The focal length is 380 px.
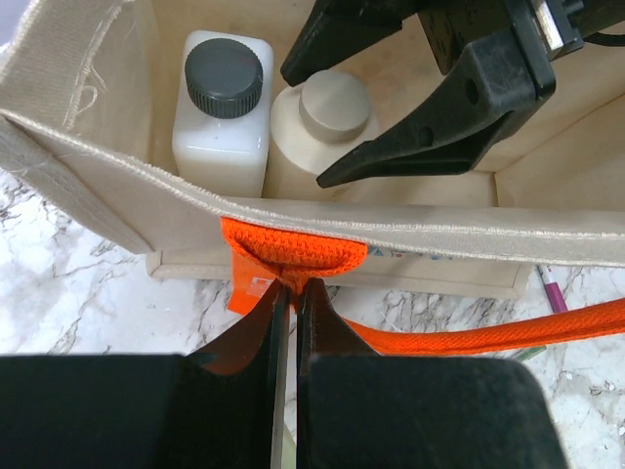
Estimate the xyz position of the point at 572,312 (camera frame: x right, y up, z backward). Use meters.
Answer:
(0.127, -0.036, -0.187)

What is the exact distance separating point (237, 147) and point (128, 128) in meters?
0.048

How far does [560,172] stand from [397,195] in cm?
13.3

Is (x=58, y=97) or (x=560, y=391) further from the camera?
(x=560, y=391)

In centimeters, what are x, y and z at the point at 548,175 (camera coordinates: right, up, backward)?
(18.6, 5.1, -30.4)

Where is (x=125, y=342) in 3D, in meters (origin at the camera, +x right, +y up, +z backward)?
(-0.151, -0.081, -0.301)

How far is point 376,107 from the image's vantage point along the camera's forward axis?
0.991ft

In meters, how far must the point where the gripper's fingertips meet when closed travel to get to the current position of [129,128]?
0.097

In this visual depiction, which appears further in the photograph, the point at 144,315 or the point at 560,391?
the point at 560,391

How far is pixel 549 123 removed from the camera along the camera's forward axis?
0.293m

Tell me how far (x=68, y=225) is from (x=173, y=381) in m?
0.343

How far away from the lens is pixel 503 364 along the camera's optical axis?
0.112 ft

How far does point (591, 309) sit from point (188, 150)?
20.4 cm

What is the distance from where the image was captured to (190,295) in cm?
31.8

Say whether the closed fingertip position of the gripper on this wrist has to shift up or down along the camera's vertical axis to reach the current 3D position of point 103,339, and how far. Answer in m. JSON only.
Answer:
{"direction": "down", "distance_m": 0.060}

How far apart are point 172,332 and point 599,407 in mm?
395

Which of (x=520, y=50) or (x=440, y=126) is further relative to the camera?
(x=440, y=126)

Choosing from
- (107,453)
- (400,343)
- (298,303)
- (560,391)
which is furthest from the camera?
(560,391)

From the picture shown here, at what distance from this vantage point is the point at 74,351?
0.961 ft

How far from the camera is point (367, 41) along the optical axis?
0.203 m

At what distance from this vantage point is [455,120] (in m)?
0.125

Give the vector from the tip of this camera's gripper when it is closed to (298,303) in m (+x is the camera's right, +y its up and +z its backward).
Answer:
(0.002, 0.000, 0.035)

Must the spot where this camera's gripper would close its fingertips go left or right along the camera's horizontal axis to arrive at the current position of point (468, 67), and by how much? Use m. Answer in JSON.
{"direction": "right", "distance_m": 0.051}

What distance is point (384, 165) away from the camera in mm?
188

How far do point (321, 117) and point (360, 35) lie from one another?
45 mm

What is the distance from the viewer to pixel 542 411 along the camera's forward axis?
0.106 feet

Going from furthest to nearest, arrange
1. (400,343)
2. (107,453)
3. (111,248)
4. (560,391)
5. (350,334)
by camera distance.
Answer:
(560,391)
(111,248)
(400,343)
(350,334)
(107,453)
